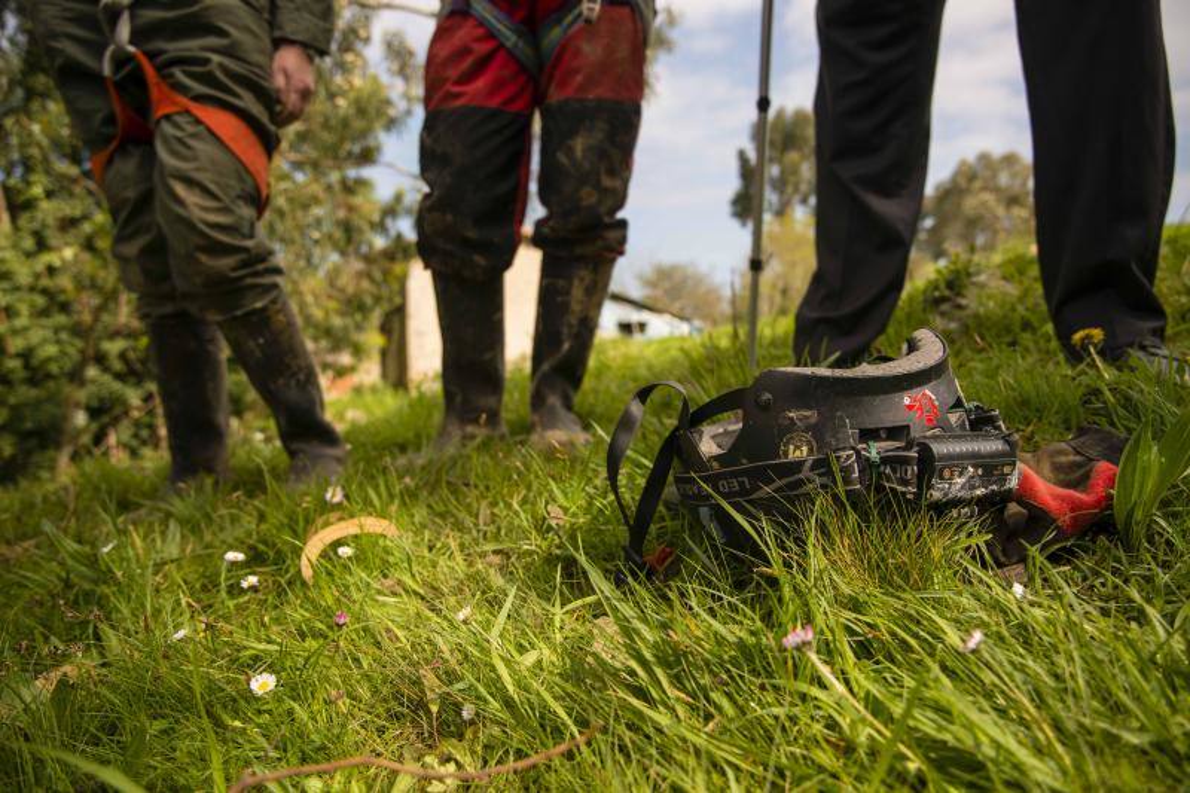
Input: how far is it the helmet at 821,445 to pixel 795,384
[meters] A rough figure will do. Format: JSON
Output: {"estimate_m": 0.06}
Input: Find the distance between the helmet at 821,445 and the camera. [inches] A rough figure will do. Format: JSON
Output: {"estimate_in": 29}
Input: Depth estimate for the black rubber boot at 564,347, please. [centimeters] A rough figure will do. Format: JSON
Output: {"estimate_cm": 128}
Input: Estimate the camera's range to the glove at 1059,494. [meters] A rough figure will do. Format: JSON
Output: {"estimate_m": 0.70}
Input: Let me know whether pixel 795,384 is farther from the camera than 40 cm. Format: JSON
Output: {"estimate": true}
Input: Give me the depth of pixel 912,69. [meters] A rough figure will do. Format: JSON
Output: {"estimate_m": 1.09}
